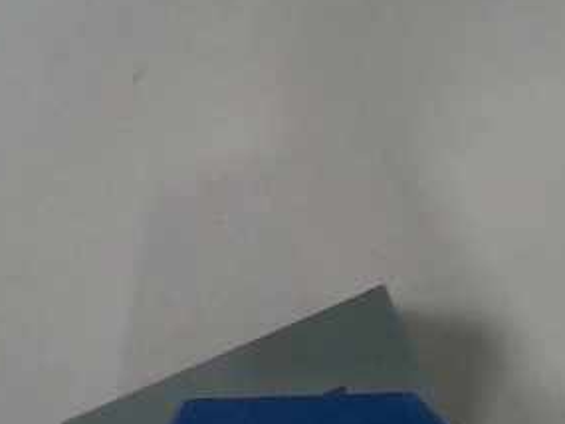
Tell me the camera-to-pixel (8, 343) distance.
26.8 centimeters.

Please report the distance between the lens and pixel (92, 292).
27.3 centimeters.

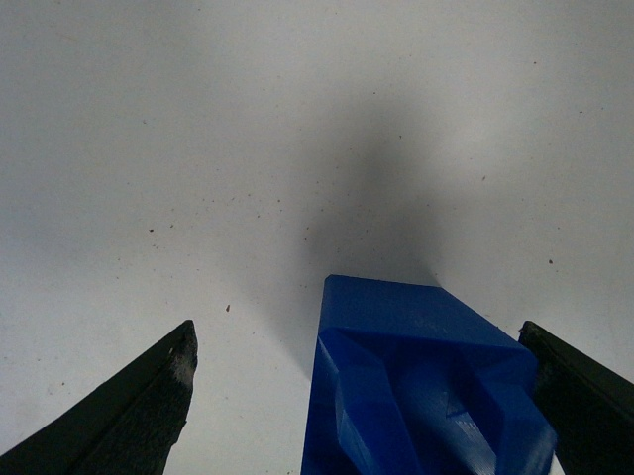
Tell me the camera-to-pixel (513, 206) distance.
13.8 centimeters.

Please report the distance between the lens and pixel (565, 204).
13.8 centimeters.

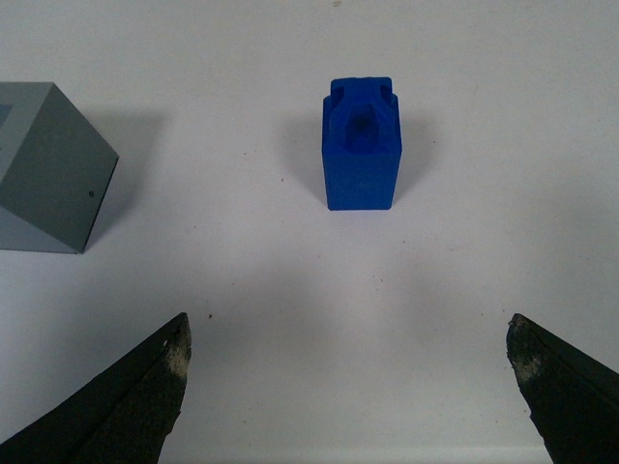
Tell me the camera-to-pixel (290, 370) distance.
23.2 centimeters.

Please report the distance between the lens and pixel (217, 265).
26.7 centimeters.

